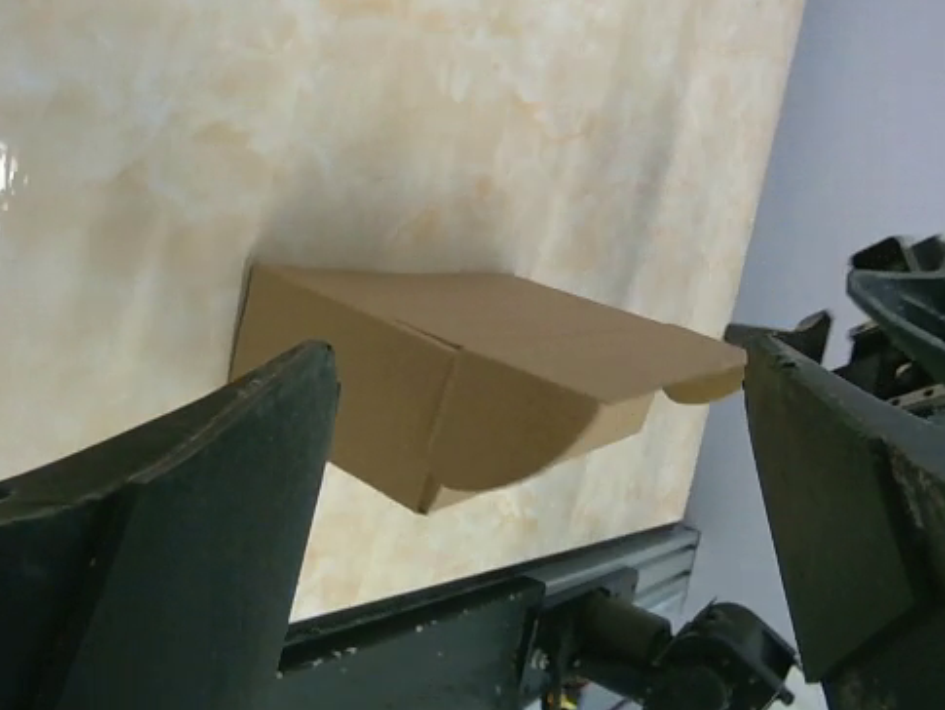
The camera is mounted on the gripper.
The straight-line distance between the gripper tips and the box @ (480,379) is 7.1cm.
